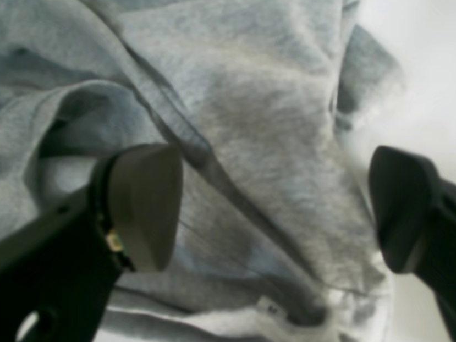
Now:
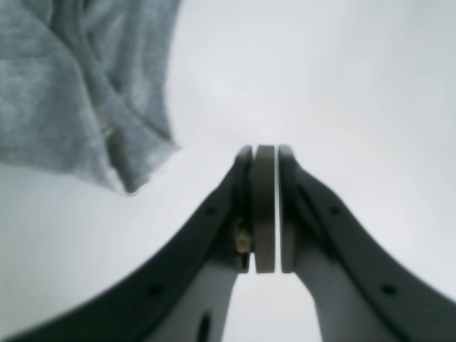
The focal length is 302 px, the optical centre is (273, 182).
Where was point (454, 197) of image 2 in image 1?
out of view
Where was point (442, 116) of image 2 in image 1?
out of view
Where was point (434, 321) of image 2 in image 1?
on the gripper
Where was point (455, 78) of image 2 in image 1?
out of view
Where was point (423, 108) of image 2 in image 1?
out of view
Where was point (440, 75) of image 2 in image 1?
out of view
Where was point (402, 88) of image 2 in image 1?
out of view
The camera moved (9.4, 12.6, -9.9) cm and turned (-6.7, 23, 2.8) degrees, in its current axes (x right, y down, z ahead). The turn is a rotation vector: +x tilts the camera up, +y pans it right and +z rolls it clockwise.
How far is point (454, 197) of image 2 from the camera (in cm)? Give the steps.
Match in image 1: out of view, so can't triangulate
Depth by eye ≈ 26.1 cm
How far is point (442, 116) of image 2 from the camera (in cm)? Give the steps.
Match in image 1: out of view, so can't triangulate
Depth by eye ≈ 25.8 cm
